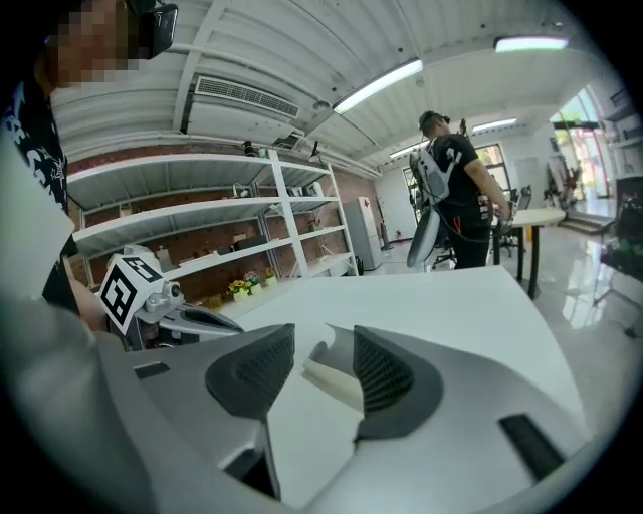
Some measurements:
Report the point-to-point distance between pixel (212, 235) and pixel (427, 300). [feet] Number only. 6.3
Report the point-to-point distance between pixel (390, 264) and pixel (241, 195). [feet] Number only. 9.8
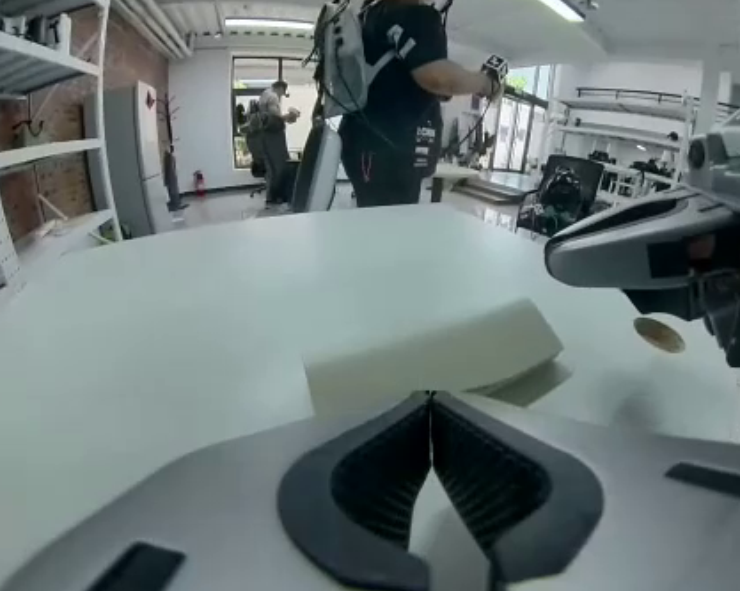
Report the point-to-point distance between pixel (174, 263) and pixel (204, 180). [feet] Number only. 17.1
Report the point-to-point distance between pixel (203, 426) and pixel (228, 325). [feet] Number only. 0.3
